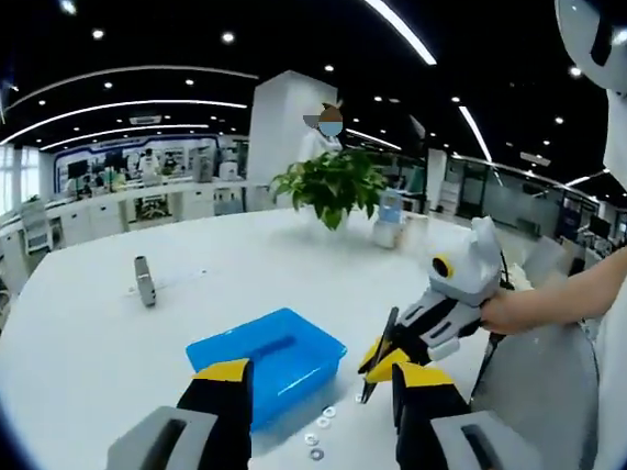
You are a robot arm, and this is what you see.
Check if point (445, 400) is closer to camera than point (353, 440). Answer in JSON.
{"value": true}
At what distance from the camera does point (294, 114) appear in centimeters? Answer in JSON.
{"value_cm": 282.8}
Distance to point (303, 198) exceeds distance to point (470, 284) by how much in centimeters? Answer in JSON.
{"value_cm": 58.0}
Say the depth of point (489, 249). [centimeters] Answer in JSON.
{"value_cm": 16.6}
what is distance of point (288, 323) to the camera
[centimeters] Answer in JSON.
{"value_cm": 32.8}
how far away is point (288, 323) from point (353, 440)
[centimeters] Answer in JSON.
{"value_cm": 19.5}
